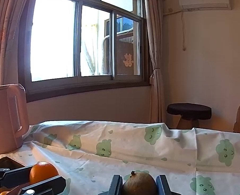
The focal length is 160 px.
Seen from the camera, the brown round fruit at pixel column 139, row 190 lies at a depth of 0.09 meters.
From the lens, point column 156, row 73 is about 2.31 meters away.
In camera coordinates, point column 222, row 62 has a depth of 1.96 meters.
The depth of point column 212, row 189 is 0.21 meters.
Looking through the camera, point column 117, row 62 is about 1.97 meters away.
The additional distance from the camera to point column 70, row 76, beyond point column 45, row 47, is 0.23 meters.
